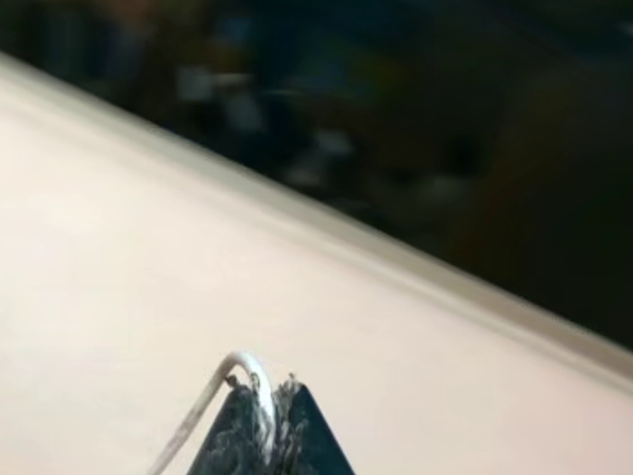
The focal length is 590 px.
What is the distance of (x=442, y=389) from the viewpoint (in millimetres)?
536

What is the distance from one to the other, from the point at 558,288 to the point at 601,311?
2.04 inches

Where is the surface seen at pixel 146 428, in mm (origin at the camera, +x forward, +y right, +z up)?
(526, -156, -175)

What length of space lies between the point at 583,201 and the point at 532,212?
0.058m

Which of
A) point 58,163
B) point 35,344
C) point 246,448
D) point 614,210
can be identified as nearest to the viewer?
point 246,448

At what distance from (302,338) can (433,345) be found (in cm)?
11.5

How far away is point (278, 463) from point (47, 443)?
1.759ft

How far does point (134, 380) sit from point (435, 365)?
26.8 centimetres

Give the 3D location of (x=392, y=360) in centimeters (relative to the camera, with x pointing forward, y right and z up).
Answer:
(52.7, 6.5, -10.8)

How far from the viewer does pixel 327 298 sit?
512mm

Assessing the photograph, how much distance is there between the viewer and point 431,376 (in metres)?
0.533

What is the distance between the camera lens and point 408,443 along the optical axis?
545 millimetres

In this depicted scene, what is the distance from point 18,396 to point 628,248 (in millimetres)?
674

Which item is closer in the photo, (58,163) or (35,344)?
(58,163)

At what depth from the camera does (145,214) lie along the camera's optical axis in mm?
485

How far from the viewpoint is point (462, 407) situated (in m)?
0.541

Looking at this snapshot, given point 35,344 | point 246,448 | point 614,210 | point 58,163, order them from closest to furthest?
point 246,448 < point 58,163 < point 35,344 < point 614,210

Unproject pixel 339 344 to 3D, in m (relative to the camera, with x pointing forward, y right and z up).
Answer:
(0.521, 0.019, -0.093)

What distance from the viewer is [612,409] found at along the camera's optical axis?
1.798 ft

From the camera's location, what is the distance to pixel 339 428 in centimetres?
53.9

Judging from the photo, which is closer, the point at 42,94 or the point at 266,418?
the point at 266,418

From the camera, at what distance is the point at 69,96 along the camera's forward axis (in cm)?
49.1
